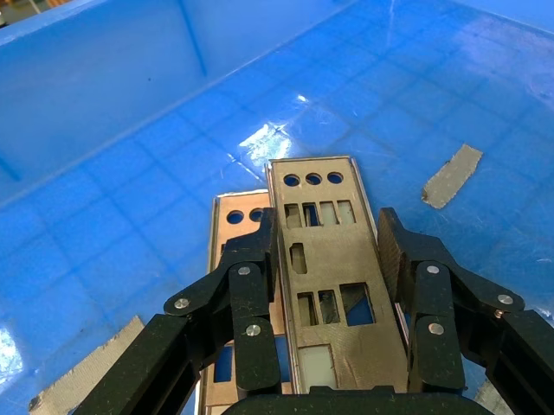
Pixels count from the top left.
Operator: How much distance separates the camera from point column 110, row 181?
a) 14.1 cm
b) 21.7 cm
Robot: b
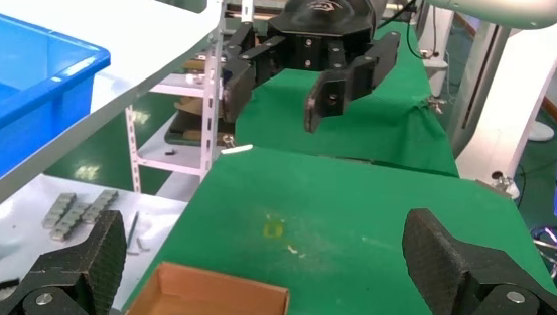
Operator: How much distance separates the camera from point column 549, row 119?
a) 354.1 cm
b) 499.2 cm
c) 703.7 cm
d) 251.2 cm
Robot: a
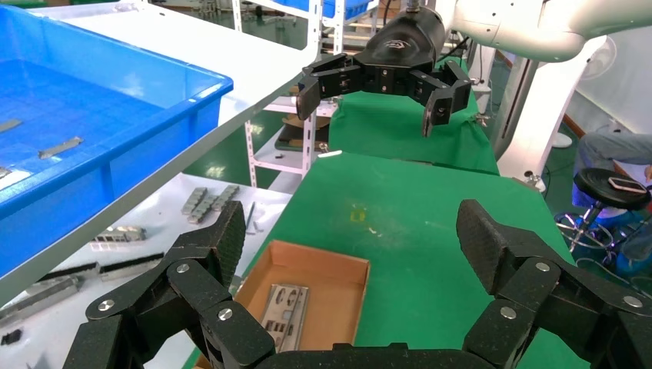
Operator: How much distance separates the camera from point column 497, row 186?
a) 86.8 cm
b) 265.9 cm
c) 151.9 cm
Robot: a
